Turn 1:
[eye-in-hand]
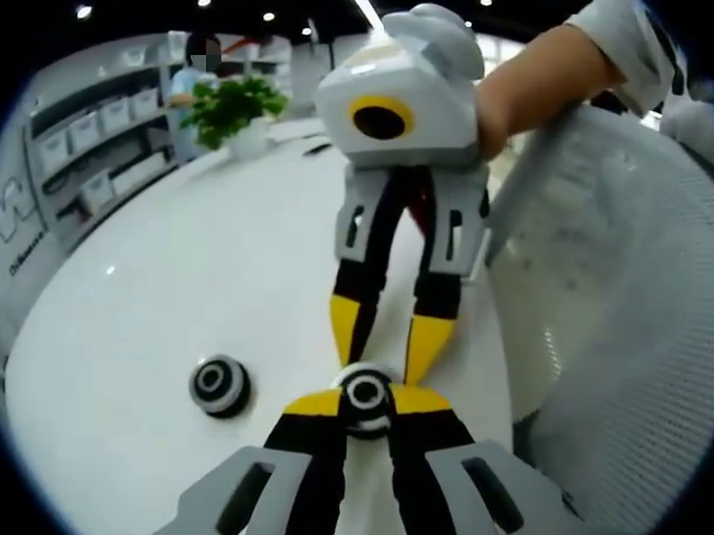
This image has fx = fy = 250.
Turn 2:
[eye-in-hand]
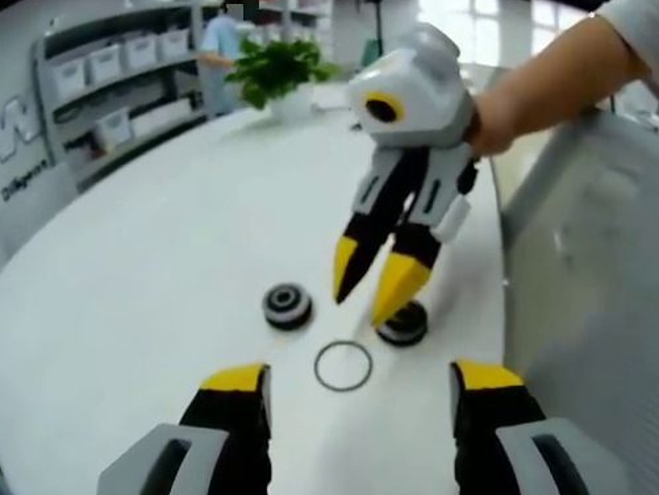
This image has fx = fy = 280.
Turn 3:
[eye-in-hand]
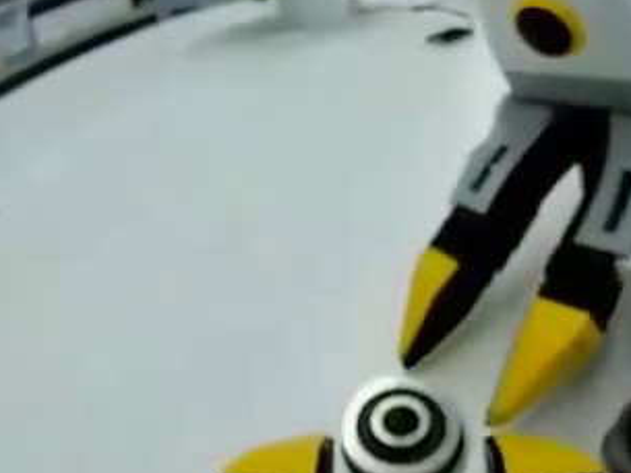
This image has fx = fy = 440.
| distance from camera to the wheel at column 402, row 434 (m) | 0.133 |
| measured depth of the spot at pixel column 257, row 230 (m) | 0.264 |
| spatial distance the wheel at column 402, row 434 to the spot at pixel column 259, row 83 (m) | 0.446 |
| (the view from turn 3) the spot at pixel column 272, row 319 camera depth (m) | 0.207 |
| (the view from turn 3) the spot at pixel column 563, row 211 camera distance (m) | 0.243 |
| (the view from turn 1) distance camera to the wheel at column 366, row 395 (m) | 0.118 |
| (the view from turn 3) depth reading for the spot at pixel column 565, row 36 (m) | 0.120 |
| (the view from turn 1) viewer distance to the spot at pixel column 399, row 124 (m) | 0.087 |
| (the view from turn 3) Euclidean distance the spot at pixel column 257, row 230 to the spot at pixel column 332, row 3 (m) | 0.620 |
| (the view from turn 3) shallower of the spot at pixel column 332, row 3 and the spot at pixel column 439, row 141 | spot at pixel column 439, row 141 |
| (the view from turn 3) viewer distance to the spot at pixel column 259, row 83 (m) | 0.494 |
